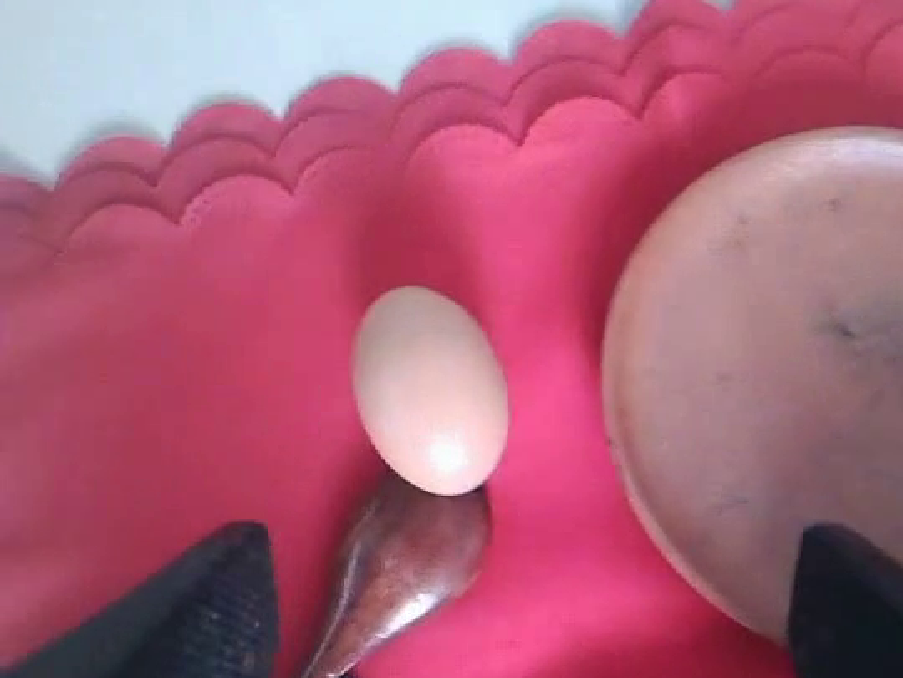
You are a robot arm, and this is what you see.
A gripper closing on the smooth egg needs an opening of about 4.1 cm.
The actual length of the smooth egg is close to 5.9 cm.
Of the two, the smooth egg and the red cloth, the one nearest the camera is the smooth egg.
The distance between the lens and the round matte brown plate is 24.2 cm.
